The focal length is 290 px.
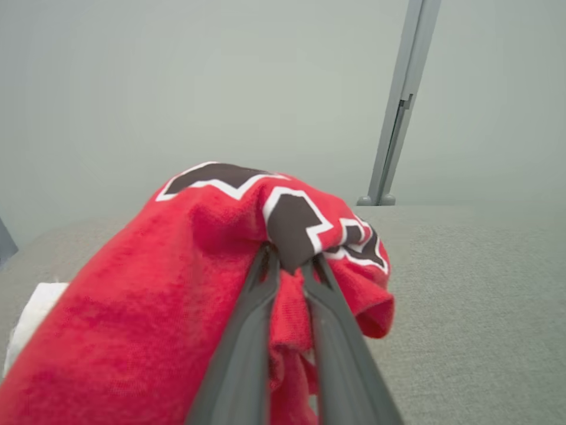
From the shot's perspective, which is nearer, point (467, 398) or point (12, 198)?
point (467, 398)

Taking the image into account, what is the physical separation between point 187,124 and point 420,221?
0.515m

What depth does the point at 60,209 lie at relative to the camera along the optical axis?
72.1cm

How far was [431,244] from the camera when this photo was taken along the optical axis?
0.377m

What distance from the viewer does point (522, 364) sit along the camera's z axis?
0.228 m

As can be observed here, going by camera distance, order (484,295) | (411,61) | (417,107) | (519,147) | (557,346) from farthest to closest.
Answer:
(519,147), (417,107), (411,61), (484,295), (557,346)

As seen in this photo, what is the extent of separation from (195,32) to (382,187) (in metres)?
0.568

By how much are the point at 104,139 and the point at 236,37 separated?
0.357m

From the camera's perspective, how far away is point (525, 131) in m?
0.728

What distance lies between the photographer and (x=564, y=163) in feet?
2.572

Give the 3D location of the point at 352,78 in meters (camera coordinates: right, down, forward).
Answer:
(0.151, -0.292, 0.633)

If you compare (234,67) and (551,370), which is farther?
(234,67)

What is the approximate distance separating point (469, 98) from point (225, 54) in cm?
57.0

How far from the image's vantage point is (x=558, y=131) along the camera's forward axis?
0.732 m

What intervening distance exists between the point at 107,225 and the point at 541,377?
53.9 centimetres

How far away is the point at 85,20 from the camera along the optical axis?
0.537 metres

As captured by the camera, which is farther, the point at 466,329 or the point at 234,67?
the point at 234,67

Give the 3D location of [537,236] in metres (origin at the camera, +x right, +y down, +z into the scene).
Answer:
(0.382, 0.035, 0.406)

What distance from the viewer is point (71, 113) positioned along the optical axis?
0.614m

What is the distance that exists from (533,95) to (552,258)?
547 mm

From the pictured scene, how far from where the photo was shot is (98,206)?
2.382 ft

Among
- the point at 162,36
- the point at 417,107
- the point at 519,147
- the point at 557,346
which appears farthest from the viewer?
the point at 519,147

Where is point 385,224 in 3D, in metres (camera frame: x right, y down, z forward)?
(0.153, 0.018, 0.422)
